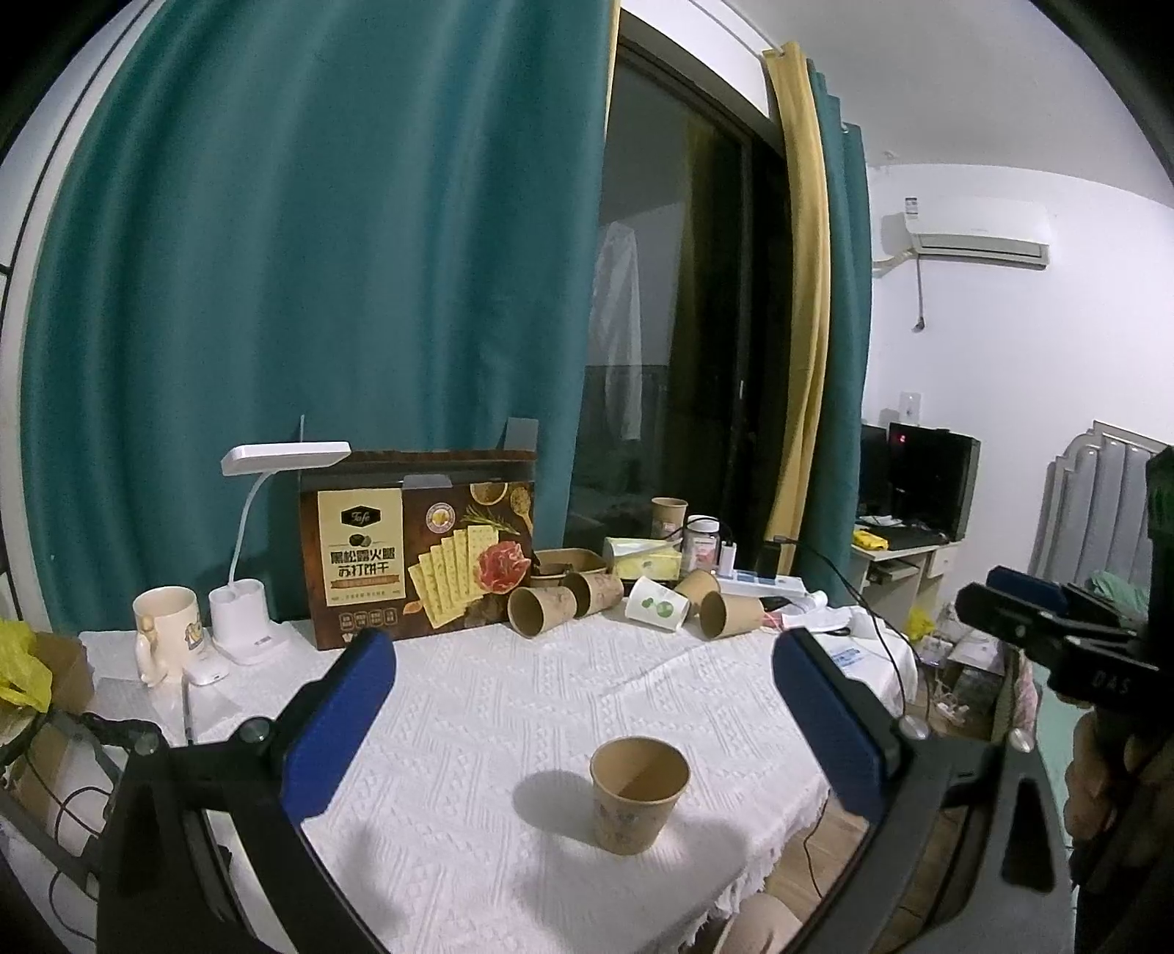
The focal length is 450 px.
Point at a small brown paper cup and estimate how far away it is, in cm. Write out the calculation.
Location: (536, 610)
Opposite edges: (508, 612), (574, 611)
Apparent size = √((574 − 508)² + (612 − 611)²) = 66 px
Actual size ≈ 9.8 cm
Distance from the camera = focal length × actual size ÷ apparent size = 450 × 9.8 ÷ 66 = 66.8 cm
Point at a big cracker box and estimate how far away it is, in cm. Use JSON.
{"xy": [413, 544], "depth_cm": 55.4}
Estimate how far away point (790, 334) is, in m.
1.178
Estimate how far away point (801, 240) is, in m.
1.040
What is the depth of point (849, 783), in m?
0.065
